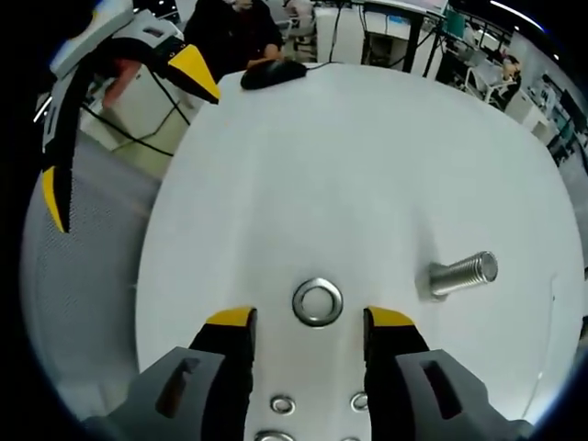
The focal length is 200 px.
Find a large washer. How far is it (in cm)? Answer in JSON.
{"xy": [318, 301], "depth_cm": 12.9}
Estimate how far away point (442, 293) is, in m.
0.10
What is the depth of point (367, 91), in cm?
23.0
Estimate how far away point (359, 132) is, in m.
0.19
